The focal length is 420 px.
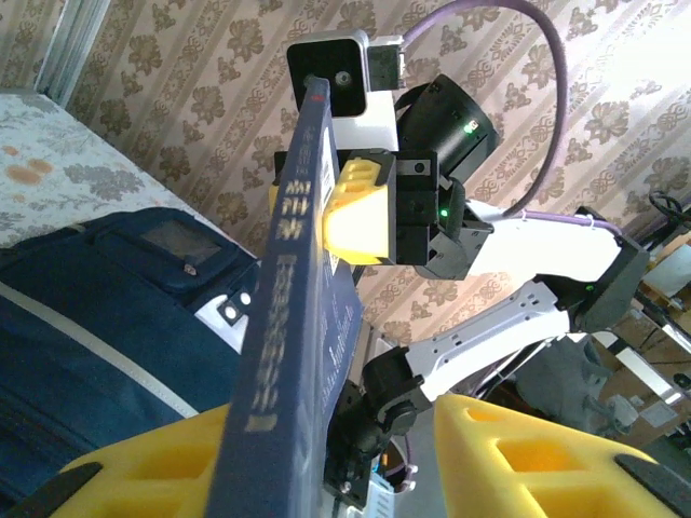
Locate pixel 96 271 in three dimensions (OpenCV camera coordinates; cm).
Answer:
(-22.9, 1.1, 37.8)

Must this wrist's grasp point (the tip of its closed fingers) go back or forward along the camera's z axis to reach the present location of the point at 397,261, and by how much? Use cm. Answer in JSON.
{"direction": "forward", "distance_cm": 15.7}

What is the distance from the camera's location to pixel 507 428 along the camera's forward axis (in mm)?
73

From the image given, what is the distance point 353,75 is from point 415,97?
107 mm

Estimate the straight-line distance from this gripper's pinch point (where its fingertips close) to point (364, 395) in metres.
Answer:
0.48

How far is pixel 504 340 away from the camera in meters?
0.50

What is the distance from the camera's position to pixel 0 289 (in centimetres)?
30.4

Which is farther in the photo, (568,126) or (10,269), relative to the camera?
(568,126)

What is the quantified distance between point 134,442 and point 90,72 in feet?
3.04

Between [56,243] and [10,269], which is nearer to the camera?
[10,269]

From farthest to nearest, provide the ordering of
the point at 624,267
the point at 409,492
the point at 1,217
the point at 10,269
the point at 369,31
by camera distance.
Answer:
1. the point at 369,31
2. the point at 409,492
3. the point at 1,217
4. the point at 624,267
5. the point at 10,269

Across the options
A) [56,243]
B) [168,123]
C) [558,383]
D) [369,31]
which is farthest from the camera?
[558,383]

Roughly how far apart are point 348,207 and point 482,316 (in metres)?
0.39

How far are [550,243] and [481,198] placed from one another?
0.35 meters

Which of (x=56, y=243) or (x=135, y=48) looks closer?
(x=56, y=243)

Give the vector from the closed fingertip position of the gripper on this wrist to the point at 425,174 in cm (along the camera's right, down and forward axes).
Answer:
(4.3, -8.4, 15.2)

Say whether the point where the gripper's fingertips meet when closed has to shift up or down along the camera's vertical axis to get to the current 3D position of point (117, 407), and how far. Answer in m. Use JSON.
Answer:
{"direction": "down", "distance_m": 0.072}

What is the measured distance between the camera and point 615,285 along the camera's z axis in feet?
1.49

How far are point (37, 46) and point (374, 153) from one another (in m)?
0.80

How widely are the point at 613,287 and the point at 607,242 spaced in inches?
2.18

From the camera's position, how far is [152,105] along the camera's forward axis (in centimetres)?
78.6

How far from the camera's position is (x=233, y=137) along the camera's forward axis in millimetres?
781

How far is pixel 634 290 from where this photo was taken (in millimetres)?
470

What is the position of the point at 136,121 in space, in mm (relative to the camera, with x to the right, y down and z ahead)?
(-409, -266, 803)

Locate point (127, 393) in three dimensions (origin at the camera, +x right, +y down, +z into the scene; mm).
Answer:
(-162, 98, 305)

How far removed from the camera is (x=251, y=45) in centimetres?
72.1

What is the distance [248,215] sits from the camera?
0.83 metres
